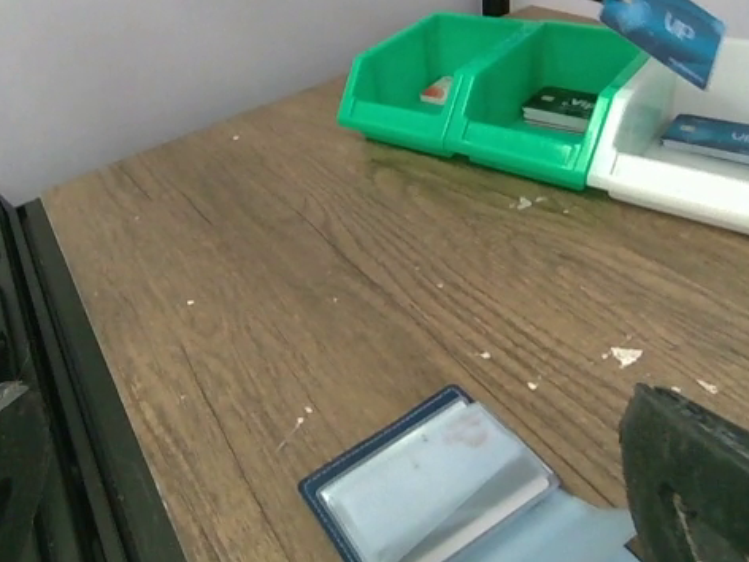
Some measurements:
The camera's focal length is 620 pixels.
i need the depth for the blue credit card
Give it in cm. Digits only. 37.1
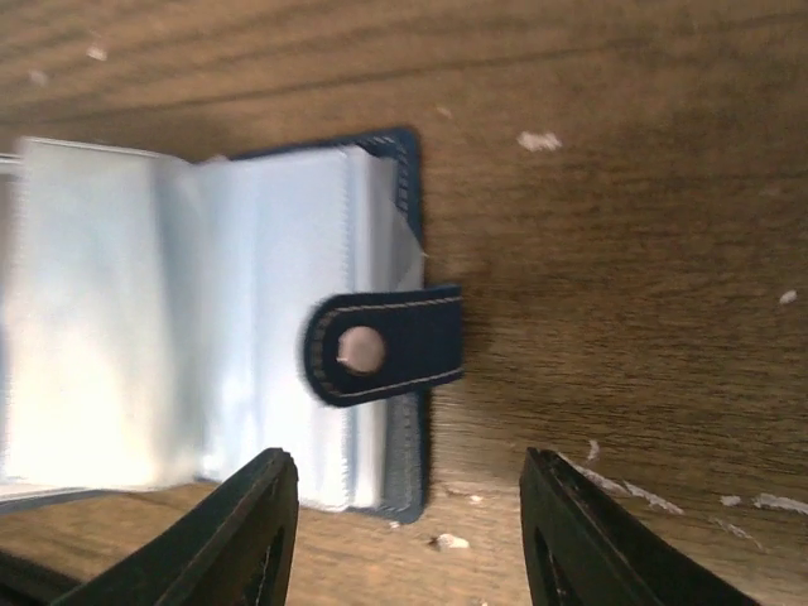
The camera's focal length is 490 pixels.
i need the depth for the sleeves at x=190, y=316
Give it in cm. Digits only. 13.8
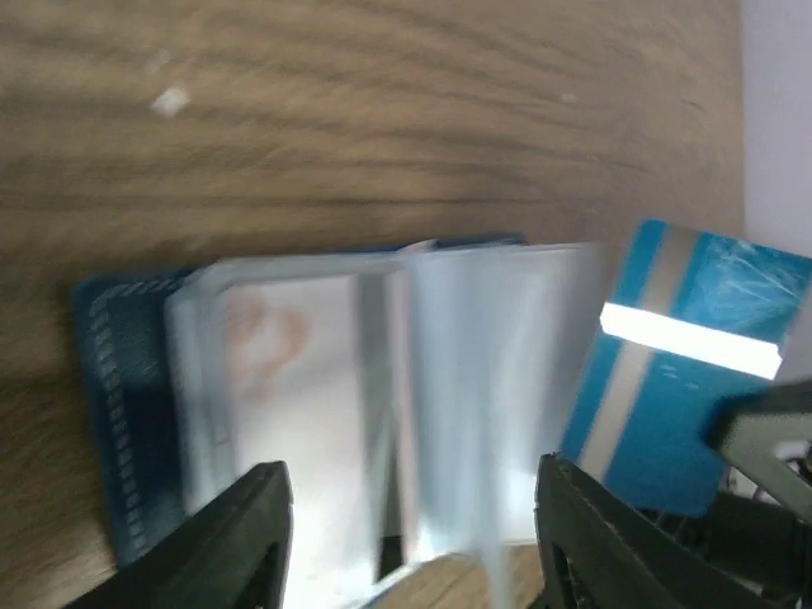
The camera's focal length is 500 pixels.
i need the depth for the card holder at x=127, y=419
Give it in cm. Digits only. 9.7
